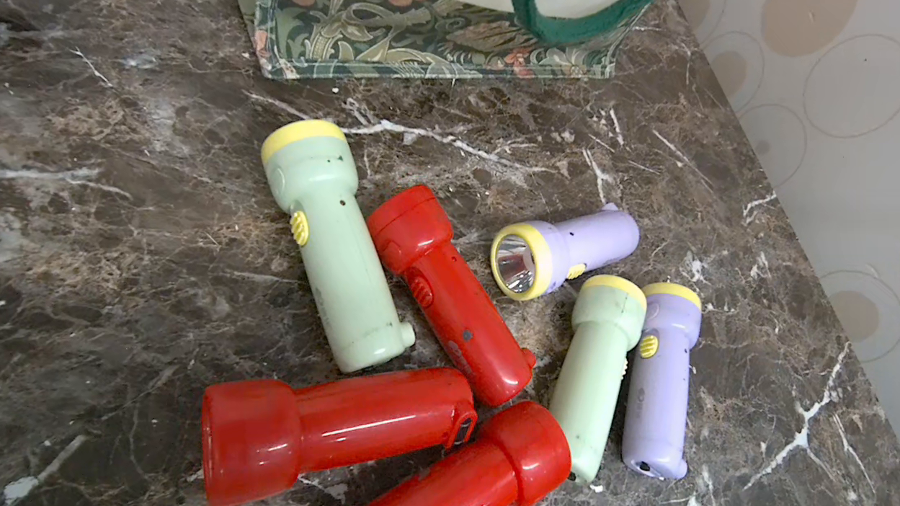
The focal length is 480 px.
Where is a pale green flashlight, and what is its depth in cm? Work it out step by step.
Position in the image: (308, 162)
Opposite edges: (293, 122), (378, 363)
Apparent size = sqrt((378 - 293)**2 + (363 - 122)**2) = 256 px
True size ~ 12.0 cm
Depth = focal length * true size / apparent size = 480 * 12.0 / 256 = 22.5 cm
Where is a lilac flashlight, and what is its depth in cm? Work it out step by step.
Position in the image: (658, 388)
Opposite edges: (653, 476), (671, 283)
Apparent size = sqrt((671 - 653)**2 + (476 - 283)**2) = 194 px
True size ~ 12.2 cm
Depth = focal length * true size / apparent size = 480 * 12.2 / 194 = 30.2 cm
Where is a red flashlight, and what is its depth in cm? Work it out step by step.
Position in the image: (409, 225)
Opposite edges: (390, 200), (512, 397)
Apparent size = sqrt((512 - 390)**2 + (397 - 200)**2) = 232 px
True size ~ 11.8 cm
Depth = focal length * true size / apparent size = 480 * 11.8 / 232 = 24.4 cm
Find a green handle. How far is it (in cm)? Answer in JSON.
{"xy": [558, 30], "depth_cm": 28.5}
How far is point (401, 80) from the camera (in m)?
0.351
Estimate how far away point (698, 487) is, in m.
0.341
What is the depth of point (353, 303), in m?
0.234
